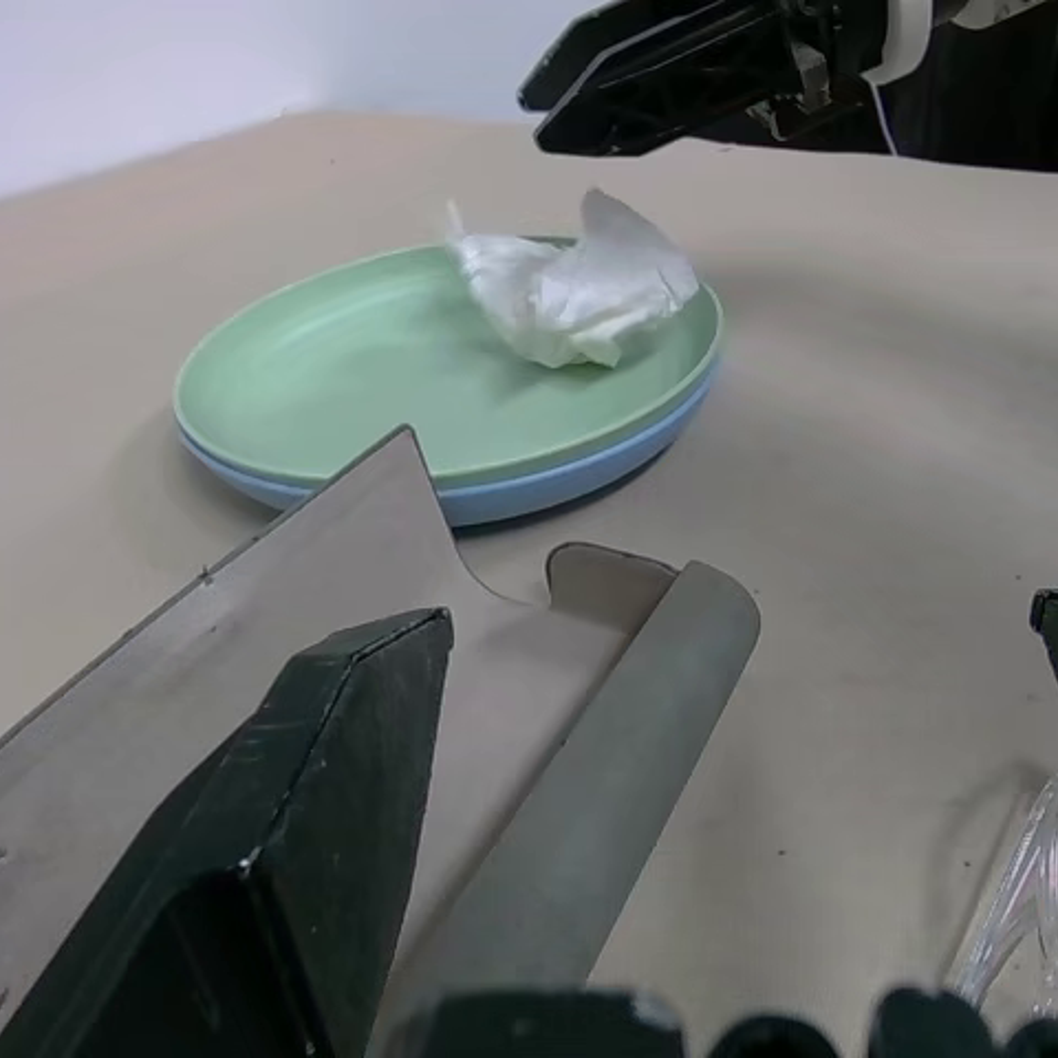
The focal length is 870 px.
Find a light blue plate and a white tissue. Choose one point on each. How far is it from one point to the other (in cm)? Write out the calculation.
Light blue plate: pixel (472, 505), depth ≈ 24.0 cm
White tissue: pixel (565, 303), depth ≈ 31.5 cm
Gap across the image ≈ 7.8 cm
Depth gap = 31.5 - 24.0 = 7.5 cm
Straight-line distance = sqrt(gap across the image^2 + depth gap^2) = sqrt(7.8^2 + 7.5^2) = 10.8 cm
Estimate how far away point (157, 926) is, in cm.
5.5
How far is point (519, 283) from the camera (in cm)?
32.7
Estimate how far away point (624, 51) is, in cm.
24.5
